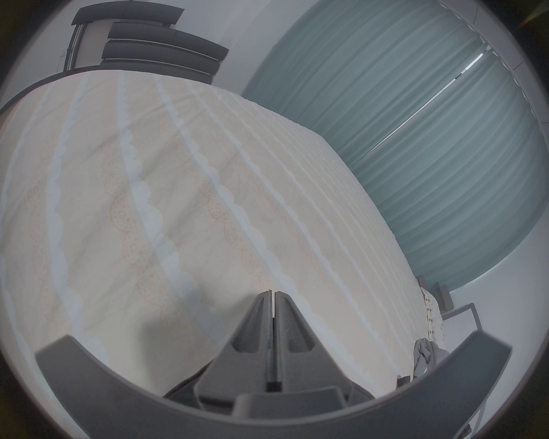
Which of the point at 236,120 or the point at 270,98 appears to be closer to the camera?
the point at 236,120

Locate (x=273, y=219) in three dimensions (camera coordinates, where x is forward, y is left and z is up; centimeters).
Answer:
(17.9, 0.1, 0.1)

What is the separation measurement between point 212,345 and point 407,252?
1699 mm

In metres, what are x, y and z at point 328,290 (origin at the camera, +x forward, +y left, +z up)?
(0.173, -0.069, -0.091)

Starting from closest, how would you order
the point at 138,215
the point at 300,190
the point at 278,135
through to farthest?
the point at 138,215
the point at 300,190
the point at 278,135

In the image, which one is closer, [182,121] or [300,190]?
[182,121]

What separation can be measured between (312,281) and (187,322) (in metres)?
0.134

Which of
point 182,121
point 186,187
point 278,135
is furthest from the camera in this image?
point 278,135

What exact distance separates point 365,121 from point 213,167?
4.699ft

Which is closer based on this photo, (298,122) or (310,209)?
(310,209)

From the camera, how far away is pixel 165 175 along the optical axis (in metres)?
0.117

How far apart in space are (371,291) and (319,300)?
0.170 m

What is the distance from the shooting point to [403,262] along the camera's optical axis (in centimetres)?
67.5

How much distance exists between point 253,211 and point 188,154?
0.334 ft

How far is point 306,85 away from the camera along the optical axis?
3.747ft

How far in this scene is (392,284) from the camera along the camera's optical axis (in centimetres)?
35.0

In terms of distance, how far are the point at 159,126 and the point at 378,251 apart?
570mm

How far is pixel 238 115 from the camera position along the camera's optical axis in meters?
0.289

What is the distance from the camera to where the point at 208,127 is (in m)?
0.199

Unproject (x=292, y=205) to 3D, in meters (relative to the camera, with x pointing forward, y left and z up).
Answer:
(0.220, -0.026, 0.022)

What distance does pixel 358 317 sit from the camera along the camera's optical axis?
18.1cm

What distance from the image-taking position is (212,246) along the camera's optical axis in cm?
11.6

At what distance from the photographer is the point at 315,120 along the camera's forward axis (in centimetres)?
123.4
